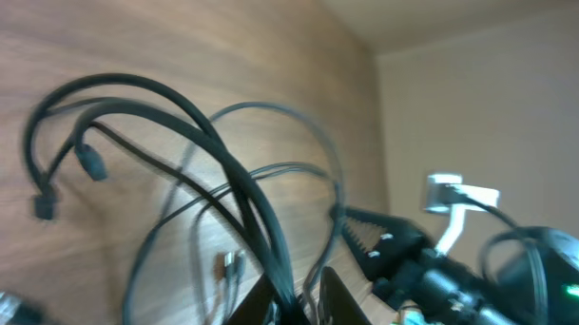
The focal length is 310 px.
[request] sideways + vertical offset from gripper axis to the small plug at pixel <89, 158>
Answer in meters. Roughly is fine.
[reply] Left by 0.17 m / down by 0.02 m.
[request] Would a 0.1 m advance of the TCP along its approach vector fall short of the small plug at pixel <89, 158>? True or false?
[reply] True.
